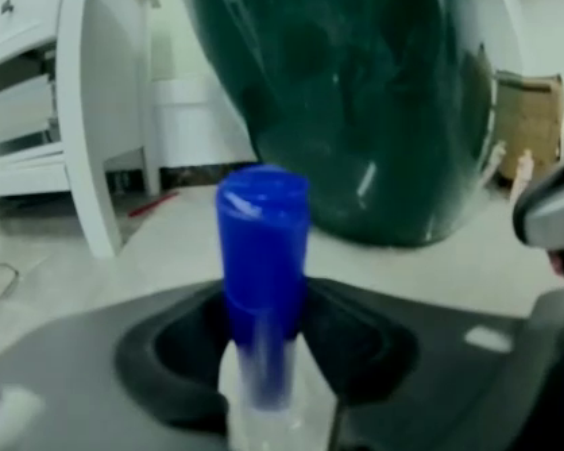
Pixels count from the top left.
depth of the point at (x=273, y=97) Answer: Roughly 25.4 cm.
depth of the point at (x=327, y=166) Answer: Roughly 30.8 cm.
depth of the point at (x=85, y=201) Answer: Roughly 27.9 cm.
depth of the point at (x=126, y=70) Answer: Roughly 36.8 cm.
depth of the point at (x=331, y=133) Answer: Roughly 26.4 cm.
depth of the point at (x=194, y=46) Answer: Roughly 61.0 cm.
